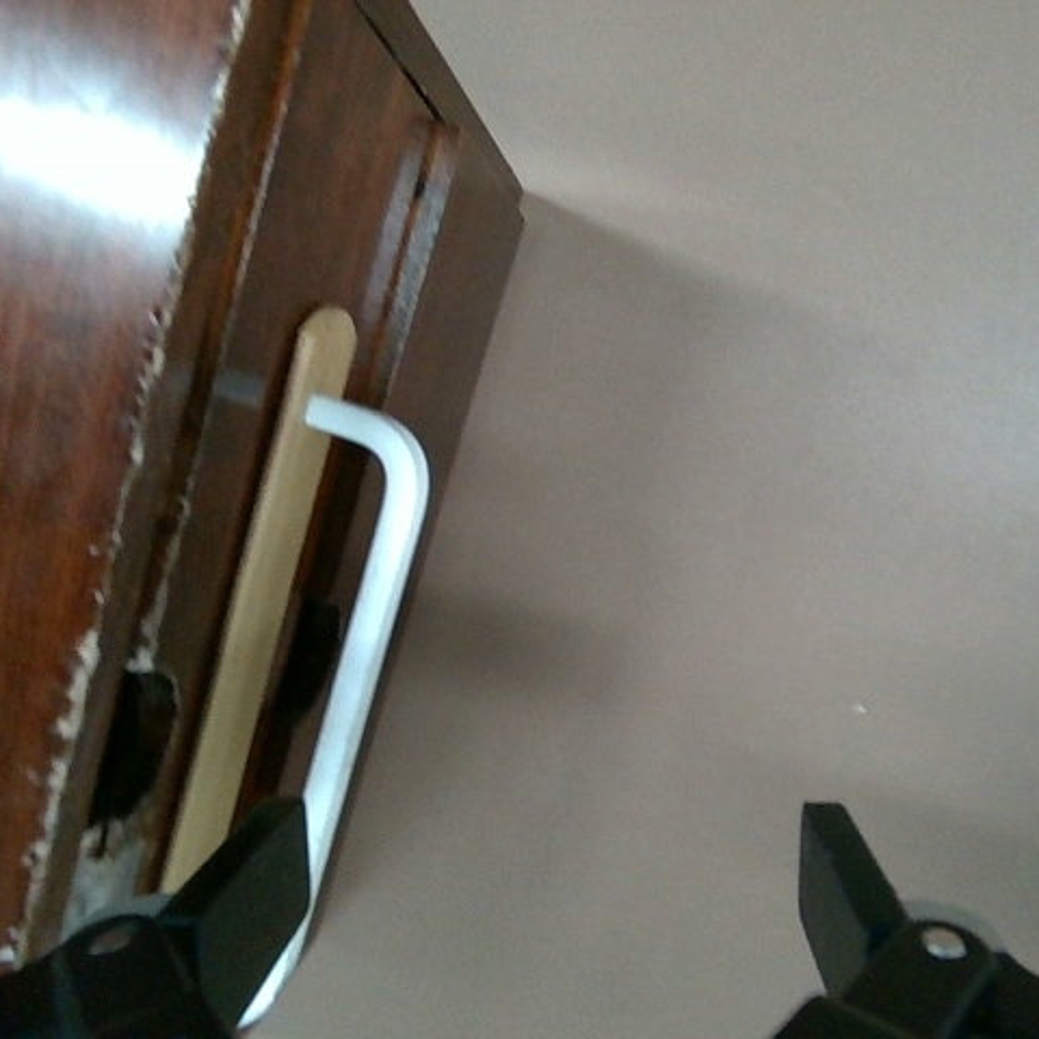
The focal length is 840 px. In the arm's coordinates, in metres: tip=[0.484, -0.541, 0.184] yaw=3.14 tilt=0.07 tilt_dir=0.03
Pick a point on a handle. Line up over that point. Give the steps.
Handle: pixel (373, 585)
Going straight down, the gripper lands at: (616, 634)
Offset right in the image ≈ -0.047 m
Offset up in the image ≈ 0.046 m
Image right, in the arm's axes = (cos(yaw), sin(yaw)) = (cos(3.14), sin(3.14)) = (-1.000, 0.002)
Image up, in the arm's axes = (-sin(yaw), cos(yaw)) = (-0.002, -1.000)
Move = offset right · image right + offset up · image up = -0.047 · (-1.000, 0.002) + 0.046 · (-0.002, -1.000) = (0.047, -0.046) m
New position = tip + move = (0.484, -0.541) + (0.047, -0.046) = (0.531, -0.587) m
Distance to move = √(0.047² + (-0.046)²) = 0.066 m
Lined up before the move (within 0.02 m)? 0.066 ≥ 0.02, so no
